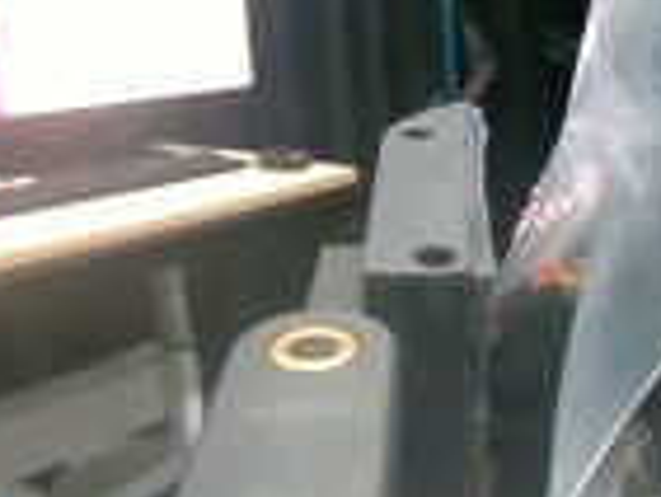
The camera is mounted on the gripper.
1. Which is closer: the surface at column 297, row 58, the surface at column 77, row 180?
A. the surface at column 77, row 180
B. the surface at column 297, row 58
A
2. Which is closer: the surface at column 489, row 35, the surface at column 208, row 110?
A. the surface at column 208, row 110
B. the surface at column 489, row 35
B
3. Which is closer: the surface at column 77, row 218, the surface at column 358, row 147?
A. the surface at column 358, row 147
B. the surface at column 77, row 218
B
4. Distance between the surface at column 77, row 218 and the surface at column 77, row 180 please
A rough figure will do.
0.2 m
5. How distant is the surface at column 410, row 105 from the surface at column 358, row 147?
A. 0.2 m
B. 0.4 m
A
